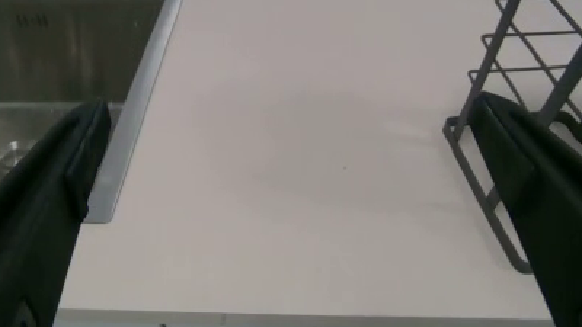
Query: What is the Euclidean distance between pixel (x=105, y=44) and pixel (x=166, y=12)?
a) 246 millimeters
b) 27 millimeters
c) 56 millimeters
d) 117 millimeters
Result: d)
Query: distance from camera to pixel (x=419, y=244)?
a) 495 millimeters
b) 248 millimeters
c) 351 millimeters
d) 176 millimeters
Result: c)
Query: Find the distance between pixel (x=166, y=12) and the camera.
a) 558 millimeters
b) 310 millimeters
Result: a)
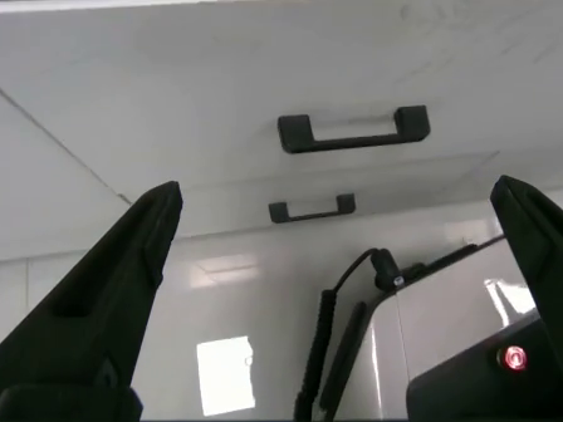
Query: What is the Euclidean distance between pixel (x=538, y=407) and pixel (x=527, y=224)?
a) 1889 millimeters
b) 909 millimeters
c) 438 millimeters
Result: c)
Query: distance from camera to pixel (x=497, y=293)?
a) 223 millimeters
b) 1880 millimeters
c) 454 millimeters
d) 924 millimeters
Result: c)
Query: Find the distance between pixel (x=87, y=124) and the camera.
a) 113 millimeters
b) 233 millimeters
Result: b)
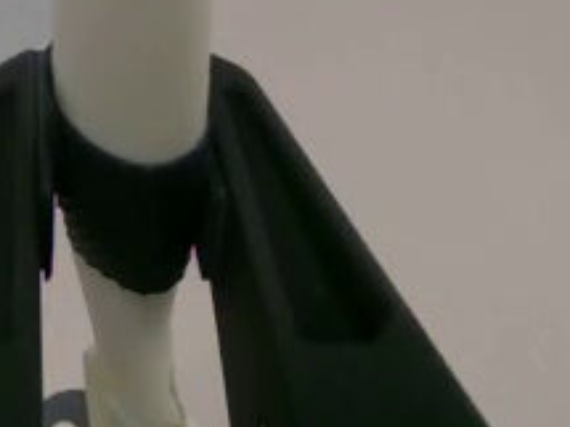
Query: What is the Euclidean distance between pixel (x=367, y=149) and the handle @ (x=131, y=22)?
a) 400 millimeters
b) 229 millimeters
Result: a)
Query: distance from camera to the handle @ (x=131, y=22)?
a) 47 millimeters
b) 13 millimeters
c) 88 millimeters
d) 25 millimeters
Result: c)
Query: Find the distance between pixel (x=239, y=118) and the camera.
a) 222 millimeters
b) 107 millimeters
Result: b)
